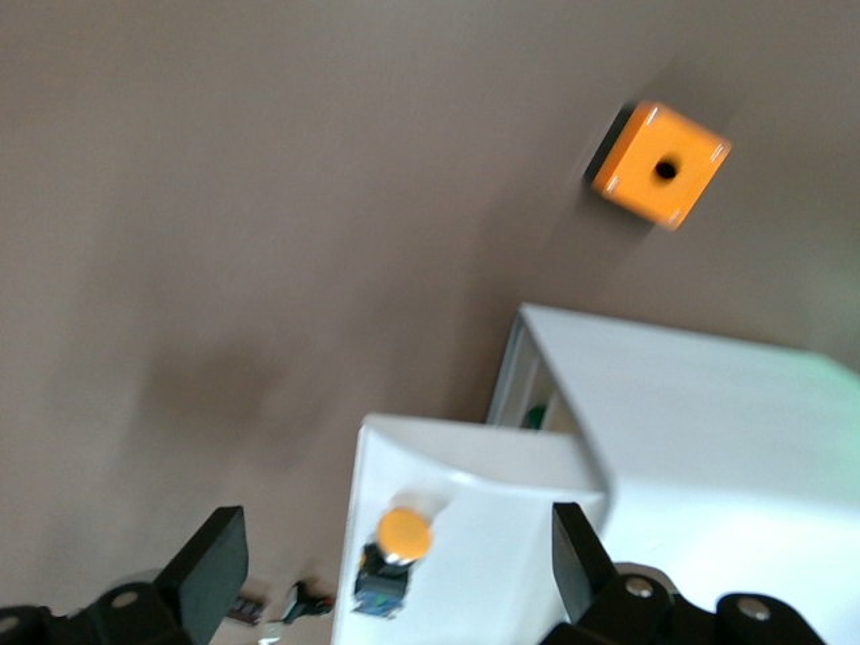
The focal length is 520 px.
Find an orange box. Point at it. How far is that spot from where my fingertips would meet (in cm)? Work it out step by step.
Where the fingertips would meet: pixel (398, 514), depth ≈ 16.4 cm
Orange box: pixel (664, 157), depth ≈ 42.9 cm
Ahead = object depth - fingertip depth = 42.9 - 16.4 = 26.5 cm
Right of the fingertips ≈ 20.3 cm
Down from the fingertips ≈ -19.8 cm
Total distance = √(ahead² + right² + down²) = √(26.5² + 20.3² + (-19.8)²) = 38.8 cm
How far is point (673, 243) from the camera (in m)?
0.524
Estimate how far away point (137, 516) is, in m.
0.670
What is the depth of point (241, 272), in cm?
52.4
